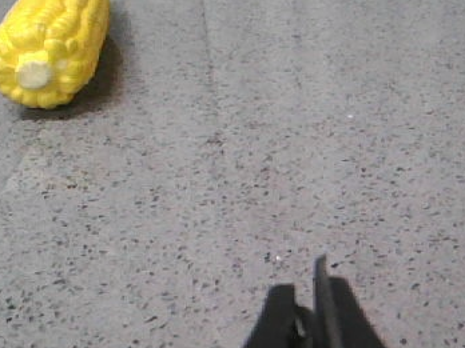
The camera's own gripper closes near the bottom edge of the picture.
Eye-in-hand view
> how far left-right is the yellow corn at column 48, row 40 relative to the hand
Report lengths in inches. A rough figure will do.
5 left
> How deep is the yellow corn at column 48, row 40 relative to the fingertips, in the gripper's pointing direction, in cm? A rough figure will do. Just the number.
21
